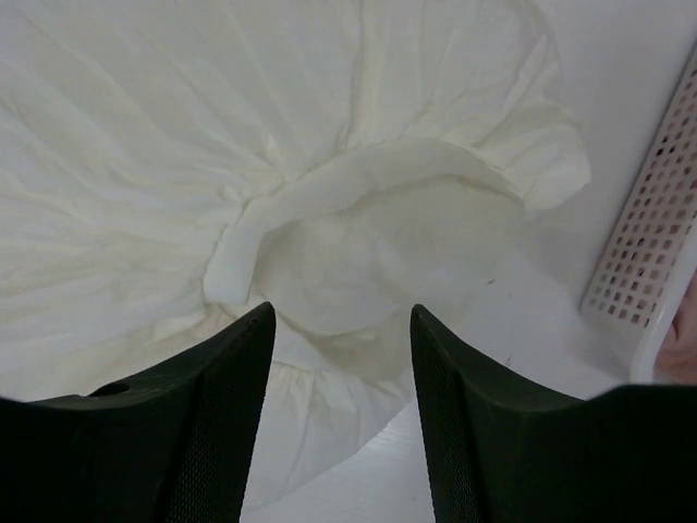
If an object sitting exactly at the photo's centre swapped places with the pink garment at x=676, y=360, which way would the pink garment at x=676, y=360 move, right or left?
left
Which edge of the photo, left or right, is the white lattice basket at x=645, y=271 farther from?
left
